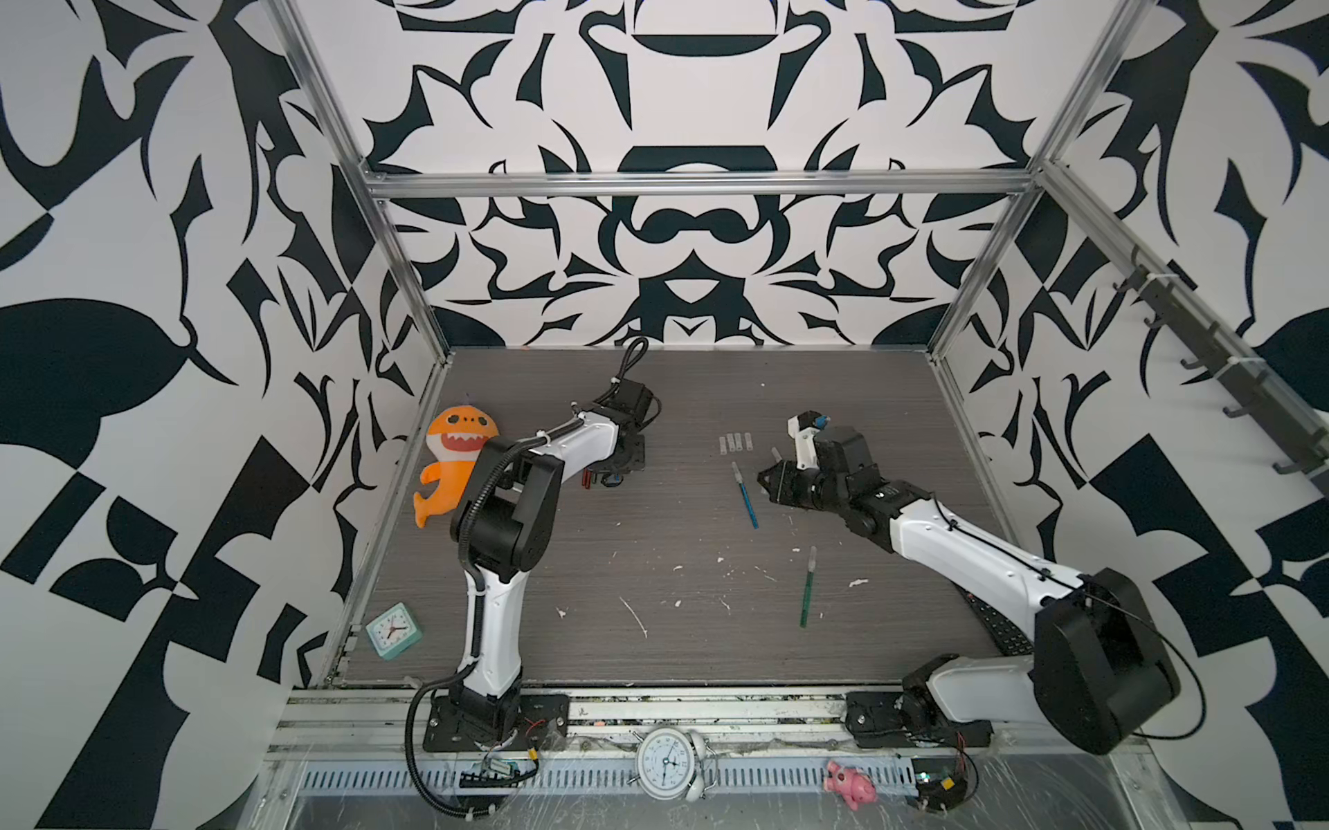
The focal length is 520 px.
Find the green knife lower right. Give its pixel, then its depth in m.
(812, 564), 0.897 m
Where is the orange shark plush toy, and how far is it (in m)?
(455, 438), 0.959 m
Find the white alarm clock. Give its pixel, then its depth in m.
(670, 759), 0.689 m
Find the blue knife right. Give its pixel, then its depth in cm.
(749, 506), 97.6 cm
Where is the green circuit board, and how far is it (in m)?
(939, 790), 0.714 m
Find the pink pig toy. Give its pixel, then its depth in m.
(851, 783), 0.689 m
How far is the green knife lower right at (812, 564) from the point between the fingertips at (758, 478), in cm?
18.1
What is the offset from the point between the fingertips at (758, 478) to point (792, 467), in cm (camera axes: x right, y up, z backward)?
3.4, 3.0, 9.7
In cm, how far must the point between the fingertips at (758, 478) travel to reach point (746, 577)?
17.6
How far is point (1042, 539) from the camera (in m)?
0.950
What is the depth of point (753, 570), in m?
0.907
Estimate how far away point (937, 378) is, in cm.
122.3
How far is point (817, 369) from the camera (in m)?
1.224
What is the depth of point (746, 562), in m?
0.910
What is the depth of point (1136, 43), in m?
0.755
